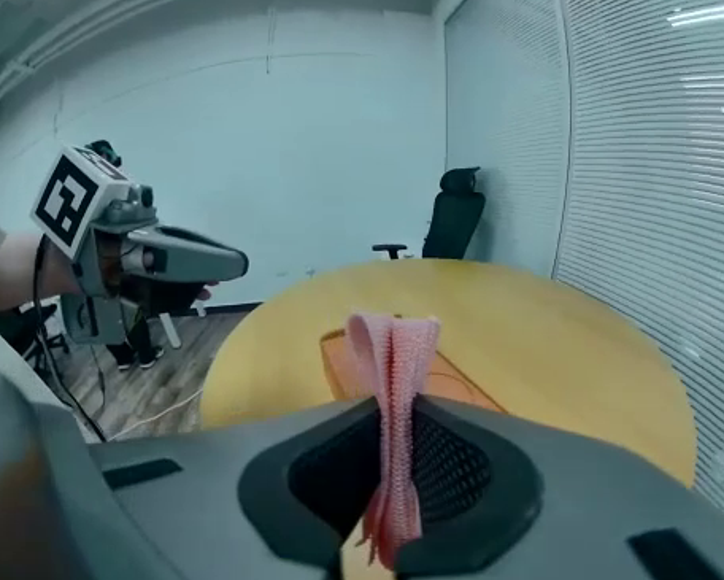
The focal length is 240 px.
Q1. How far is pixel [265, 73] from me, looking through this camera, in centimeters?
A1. 143.9 cm

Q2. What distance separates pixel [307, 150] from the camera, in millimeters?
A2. 1698 mm

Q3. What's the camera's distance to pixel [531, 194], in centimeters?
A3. 87.5 cm

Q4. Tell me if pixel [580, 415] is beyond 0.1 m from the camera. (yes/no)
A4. yes

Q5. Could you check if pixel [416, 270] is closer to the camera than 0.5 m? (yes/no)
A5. no

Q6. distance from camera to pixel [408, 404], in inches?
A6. 3.7 in

